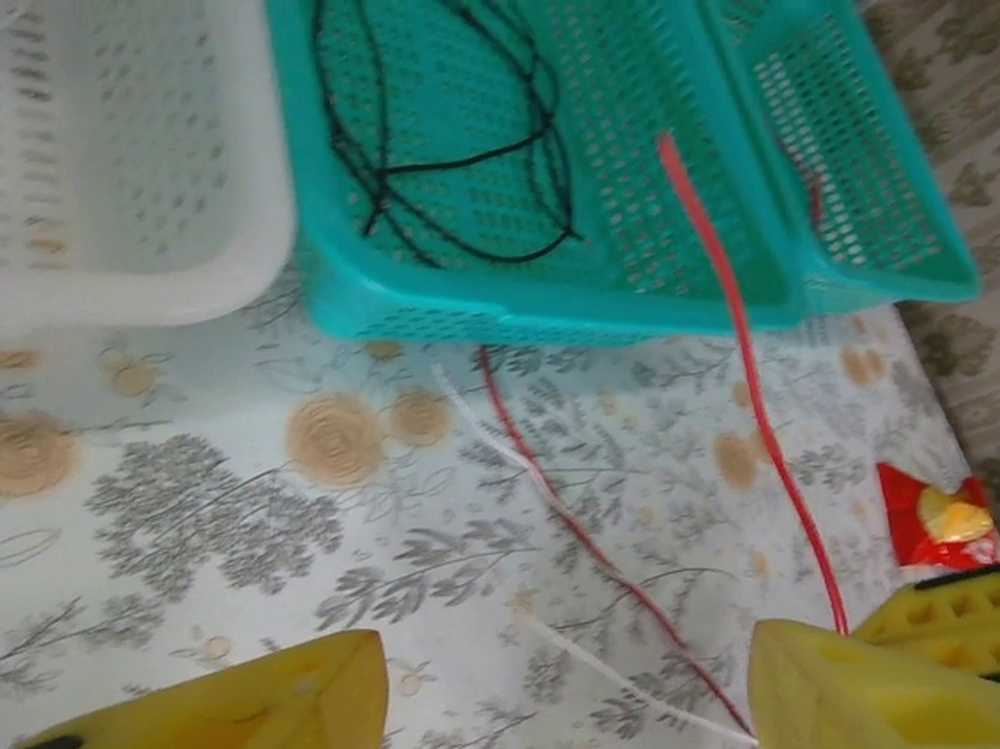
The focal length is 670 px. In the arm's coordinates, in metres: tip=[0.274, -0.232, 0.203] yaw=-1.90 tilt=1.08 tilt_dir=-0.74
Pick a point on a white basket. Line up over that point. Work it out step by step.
White basket: at (146, 207)
Where the gripper would land: (246, 725)
Gap right in the image ≈ -0.075 m
Gap up in the image ≈ 0.161 m
Image right, in the arm's axes = (cos(yaw), sin(yaw)) = (cos(-1.90), sin(-1.90)) = (-0.323, -0.946)
Image up, in the arm's axes = (-sin(yaw), cos(yaw)) = (0.946, -0.323)
Move = gap right × image right + gap up × image up = -0.075 × (-0.323, -0.946) + 0.161 × (0.946, -0.323) = (0.177, 0.019) m
Target = tip + move = (0.274, -0.232) + (0.177, 0.019) = (0.451, -0.213) m
Length of the move = √(0.177² + 0.019²) = 0.178 m
Lined up already (within 0.02 m)? 0.178 ≥ 0.02, so no
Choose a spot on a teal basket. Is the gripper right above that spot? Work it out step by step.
Teal basket: at (643, 67)
Where the gripper would land: (246, 725)
Gap right in the image ≈ 0.143 m
Gap up in the image ≈ 0.372 m
Image right, in the arm's axes = (cos(yaw), sin(yaw)) = (cos(-1.90), sin(-1.90)) = (-0.323, -0.946)
Image up, in the arm's axes = (-sin(yaw), cos(yaw)) = (0.946, -0.323)
Move = gap right × image right + gap up × image up = 0.143 × (-0.323, -0.946) + 0.372 × (0.946, -0.323) = (0.306, -0.255) m
Target = tip + move = (0.274, -0.232) + (0.306, -0.255) = (0.580, -0.487) m
Length of the move = √(0.306² + (-0.255)²) = 0.398 m
Lined up (within 0.02 m)? 0.398 ≥ 0.02, so no
